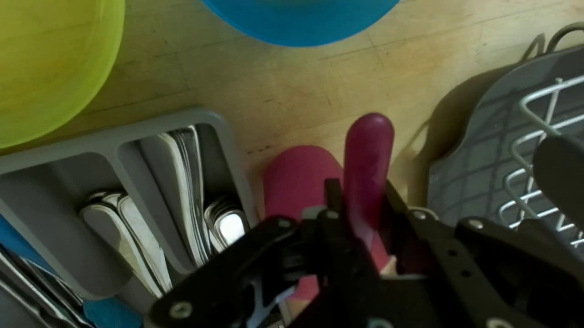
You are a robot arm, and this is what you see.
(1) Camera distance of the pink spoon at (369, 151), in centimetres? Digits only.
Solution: 13.9
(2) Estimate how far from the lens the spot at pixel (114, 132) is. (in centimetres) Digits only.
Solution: 16.5
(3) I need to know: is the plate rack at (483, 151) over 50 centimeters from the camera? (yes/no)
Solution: no
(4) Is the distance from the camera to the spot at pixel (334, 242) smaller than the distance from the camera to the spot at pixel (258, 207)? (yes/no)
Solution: yes
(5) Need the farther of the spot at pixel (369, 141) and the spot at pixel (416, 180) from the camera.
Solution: spot at pixel (416, 180)
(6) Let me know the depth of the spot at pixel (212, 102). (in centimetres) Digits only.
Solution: 21.3
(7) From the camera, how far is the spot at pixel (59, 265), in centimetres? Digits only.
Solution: 20.0
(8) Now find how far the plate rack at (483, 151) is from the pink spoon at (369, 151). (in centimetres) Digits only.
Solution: 16.7
